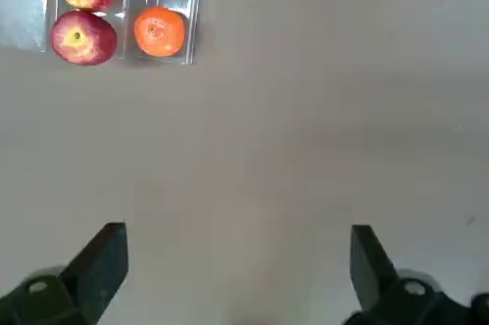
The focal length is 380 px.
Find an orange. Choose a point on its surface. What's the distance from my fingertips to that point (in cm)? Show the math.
Where the fingertips would meet: at (241, 230), depth ≈ 15.6 cm
Orange: at (158, 27), depth ≈ 55.9 cm
Ahead = object depth - fingertip depth = 55.9 - 15.6 = 40.3 cm
Right of the fingertips ≈ -14.3 cm
Down from the fingertips ≈ -16.8 cm
Total distance = √(ahead² + right² + down²) = √(40.3² + (-14.3)² + (-16.8)²) = 45.9 cm
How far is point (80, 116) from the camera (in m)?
0.669
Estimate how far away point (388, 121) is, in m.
0.647
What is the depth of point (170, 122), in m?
0.664
